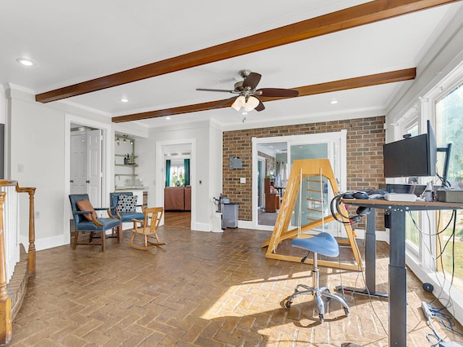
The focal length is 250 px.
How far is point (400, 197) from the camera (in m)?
1.53
